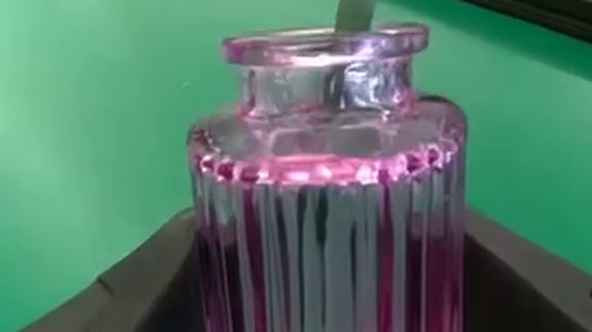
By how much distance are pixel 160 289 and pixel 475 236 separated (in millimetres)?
51

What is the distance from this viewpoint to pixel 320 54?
0.08 metres

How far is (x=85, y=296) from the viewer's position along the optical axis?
0.231 ft

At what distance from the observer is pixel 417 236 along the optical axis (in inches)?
3.24

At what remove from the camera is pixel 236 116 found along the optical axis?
8.8cm

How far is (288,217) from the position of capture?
79 millimetres

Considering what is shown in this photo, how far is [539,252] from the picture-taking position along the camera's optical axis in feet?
0.28

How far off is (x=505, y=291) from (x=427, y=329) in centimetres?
1.3

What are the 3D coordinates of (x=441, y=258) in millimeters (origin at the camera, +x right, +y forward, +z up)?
(22, 87, -14)

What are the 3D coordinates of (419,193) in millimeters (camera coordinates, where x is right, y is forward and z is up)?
(17, 80, -4)

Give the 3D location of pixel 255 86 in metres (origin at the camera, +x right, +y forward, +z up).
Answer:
(-0.006, 0.085, 0.012)

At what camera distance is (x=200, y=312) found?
3.47 inches

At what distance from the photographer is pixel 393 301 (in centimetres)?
8.3

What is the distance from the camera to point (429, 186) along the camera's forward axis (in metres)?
0.08
